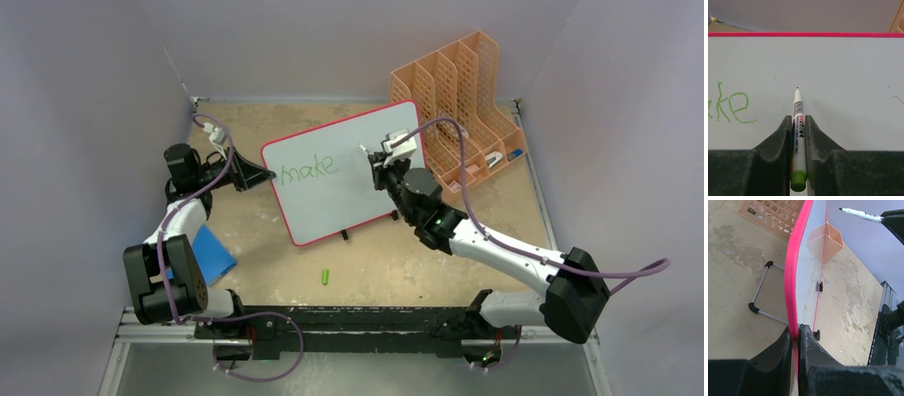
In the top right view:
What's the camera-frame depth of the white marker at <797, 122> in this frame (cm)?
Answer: 14.4
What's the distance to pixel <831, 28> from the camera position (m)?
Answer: 0.569
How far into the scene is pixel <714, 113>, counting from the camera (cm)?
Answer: 25.8
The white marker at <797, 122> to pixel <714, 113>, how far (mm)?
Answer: 173
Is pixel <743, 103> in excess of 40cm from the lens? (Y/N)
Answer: N
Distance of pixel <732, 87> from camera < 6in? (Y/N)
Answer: N
